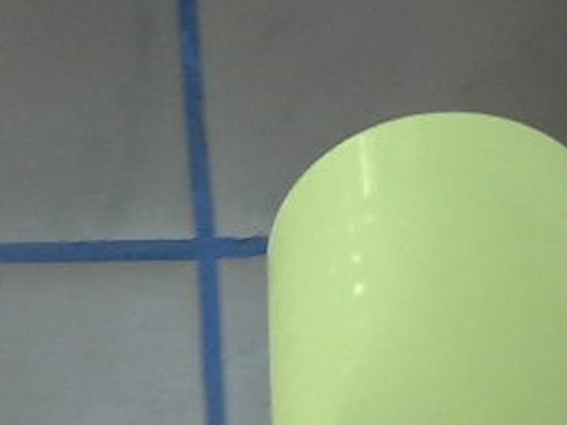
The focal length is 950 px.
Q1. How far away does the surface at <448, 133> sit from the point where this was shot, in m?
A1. Depth: 0.159 m.

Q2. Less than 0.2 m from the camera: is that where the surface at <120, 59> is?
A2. no

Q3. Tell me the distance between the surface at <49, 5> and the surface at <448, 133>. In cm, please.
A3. About 34.0 cm, straight-line.

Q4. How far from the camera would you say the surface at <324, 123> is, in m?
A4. About 0.415 m from the camera.

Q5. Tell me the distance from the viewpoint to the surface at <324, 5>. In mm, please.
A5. Looks like 412 mm.

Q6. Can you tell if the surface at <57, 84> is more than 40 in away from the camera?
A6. no

